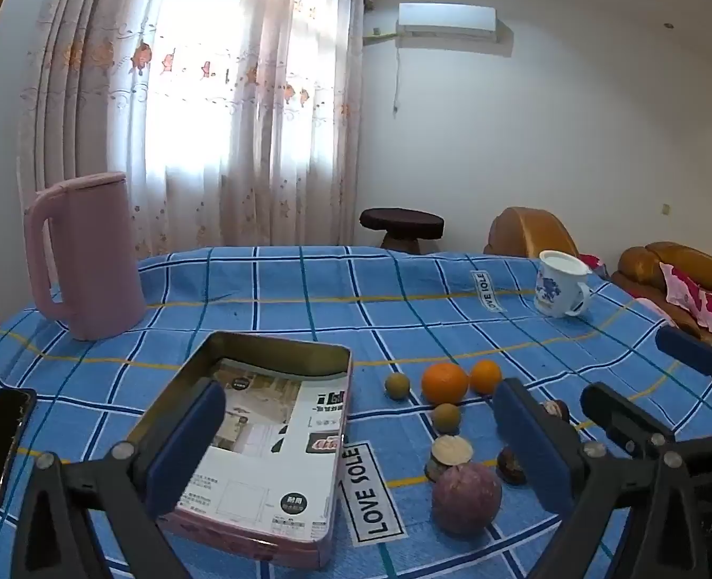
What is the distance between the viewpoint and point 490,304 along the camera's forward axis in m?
0.53

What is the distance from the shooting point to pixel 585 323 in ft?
1.55

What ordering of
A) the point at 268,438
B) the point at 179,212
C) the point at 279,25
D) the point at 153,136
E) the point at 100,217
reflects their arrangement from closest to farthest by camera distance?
the point at 268,438 < the point at 100,217 < the point at 153,136 < the point at 179,212 < the point at 279,25

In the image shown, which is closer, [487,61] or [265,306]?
[265,306]

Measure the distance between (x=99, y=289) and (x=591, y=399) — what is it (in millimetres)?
494

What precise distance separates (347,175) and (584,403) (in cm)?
250.0

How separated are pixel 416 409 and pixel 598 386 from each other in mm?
206

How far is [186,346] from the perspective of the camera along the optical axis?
0.35m

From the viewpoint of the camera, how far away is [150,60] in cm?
72.1

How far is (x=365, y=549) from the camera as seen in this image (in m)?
0.16

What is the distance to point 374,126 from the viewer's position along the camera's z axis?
8.108 ft

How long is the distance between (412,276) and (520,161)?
7.449ft

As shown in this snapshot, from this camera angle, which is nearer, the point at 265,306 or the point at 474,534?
the point at 474,534

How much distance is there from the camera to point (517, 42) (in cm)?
180.8

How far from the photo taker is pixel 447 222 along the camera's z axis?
2552mm

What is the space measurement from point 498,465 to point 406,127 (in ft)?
8.69

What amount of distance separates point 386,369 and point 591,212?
266.5 centimetres

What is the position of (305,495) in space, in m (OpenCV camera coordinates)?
(-0.036, 0.148, 0.198)

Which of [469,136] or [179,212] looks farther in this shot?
[469,136]

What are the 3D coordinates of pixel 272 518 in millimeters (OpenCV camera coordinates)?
(-58, 156, 176)

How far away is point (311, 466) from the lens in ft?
0.73

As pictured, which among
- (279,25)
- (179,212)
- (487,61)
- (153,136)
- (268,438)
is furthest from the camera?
(487,61)

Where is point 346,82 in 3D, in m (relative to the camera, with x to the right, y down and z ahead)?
(-0.076, -1.552, 2.078)
